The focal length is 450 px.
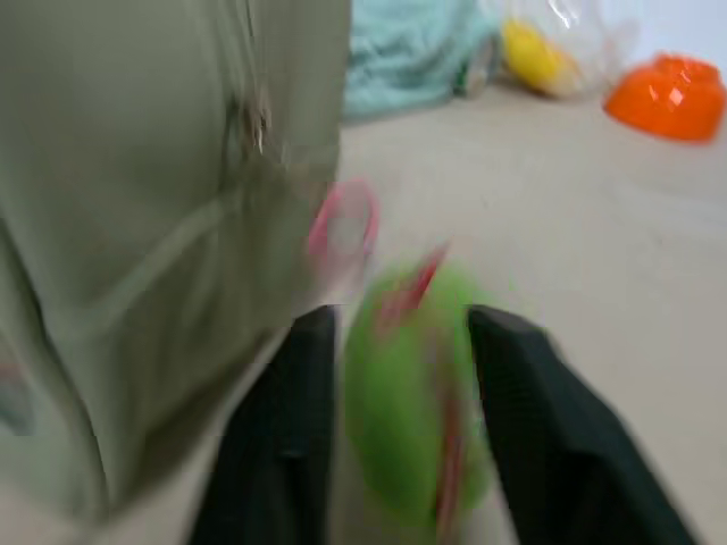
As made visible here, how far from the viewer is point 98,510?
4.36 inches

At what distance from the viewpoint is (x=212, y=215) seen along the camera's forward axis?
0.106 meters

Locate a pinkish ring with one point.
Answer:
[342, 226]

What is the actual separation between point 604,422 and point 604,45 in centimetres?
50.1

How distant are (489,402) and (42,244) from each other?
0.084 metres

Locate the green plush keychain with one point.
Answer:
[411,397]

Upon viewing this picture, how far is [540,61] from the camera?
425 mm

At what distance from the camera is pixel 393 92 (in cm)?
37.8

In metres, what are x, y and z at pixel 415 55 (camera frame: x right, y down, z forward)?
(0.046, -0.180, 0.369)

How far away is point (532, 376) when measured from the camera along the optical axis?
0.231 feet

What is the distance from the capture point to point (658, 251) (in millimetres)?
261

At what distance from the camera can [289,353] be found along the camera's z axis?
3.07 inches

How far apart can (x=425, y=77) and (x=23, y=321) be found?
0.374 meters

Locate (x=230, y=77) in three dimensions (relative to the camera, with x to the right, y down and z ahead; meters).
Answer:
(-0.028, -0.042, 0.097)

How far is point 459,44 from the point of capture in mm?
379

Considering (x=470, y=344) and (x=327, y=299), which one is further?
(x=327, y=299)

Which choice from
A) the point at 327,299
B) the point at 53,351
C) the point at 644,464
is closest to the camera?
the point at 644,464

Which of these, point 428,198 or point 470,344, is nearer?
point 470,344

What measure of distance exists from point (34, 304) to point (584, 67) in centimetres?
51.4
